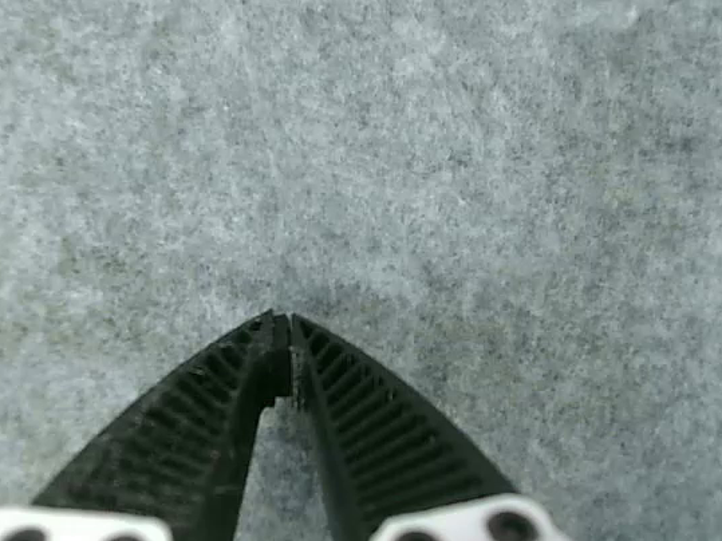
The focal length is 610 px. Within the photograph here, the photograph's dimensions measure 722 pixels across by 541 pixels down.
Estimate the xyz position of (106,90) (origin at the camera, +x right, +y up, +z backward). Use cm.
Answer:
(-5.6, 3.9, -13.0)

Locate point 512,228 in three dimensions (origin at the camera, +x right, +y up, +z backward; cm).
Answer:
(3.6, 1.0, -14.5)

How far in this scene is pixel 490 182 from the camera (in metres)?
0.144

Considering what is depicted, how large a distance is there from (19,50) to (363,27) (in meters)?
0.076

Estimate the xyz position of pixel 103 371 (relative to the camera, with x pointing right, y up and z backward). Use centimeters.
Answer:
(-5.5, -2.2, -12.9)

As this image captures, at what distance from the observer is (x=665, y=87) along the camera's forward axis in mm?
152

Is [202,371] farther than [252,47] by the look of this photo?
No

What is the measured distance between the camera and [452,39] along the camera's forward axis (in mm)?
143

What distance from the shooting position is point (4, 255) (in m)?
0.126

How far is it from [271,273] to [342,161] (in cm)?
3.0

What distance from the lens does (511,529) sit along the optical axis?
7.8 centimetres

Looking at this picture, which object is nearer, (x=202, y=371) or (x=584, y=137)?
(x=202, y=371)

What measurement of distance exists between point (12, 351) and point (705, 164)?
166mm

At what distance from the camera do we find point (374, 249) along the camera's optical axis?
13.9 centimetres

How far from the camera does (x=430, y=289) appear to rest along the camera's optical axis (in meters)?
0.142

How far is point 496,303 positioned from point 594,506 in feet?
0.175

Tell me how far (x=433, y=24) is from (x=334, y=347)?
0.080m

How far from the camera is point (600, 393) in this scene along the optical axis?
0.149 metres

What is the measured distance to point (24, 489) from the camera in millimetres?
127

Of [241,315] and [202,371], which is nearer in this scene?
[202,371]

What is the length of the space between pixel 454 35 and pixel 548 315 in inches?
2.73
